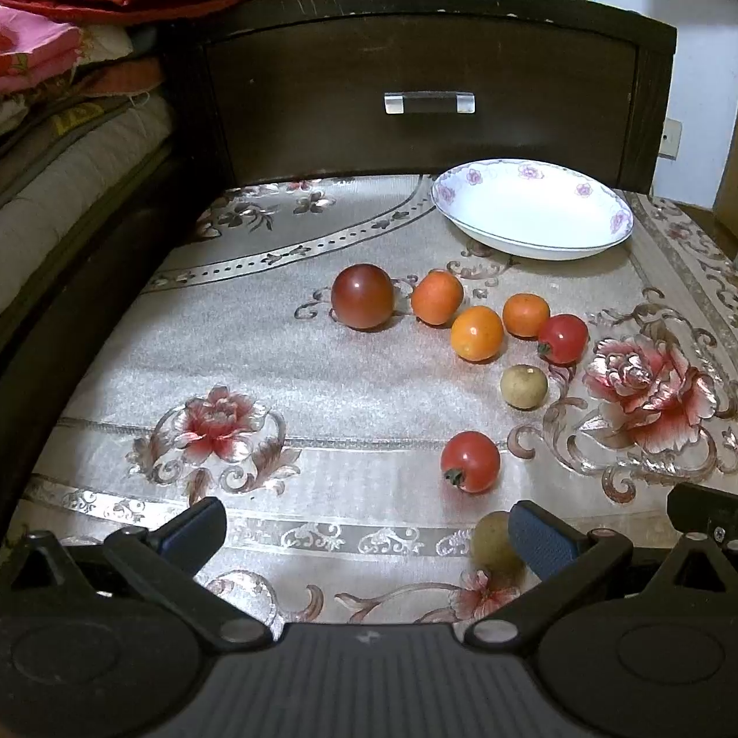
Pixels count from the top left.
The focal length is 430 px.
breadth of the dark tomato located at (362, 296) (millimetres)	40
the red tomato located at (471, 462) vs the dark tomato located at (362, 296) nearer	red tomato
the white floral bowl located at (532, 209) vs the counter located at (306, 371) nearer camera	counter
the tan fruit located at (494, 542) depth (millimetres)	164
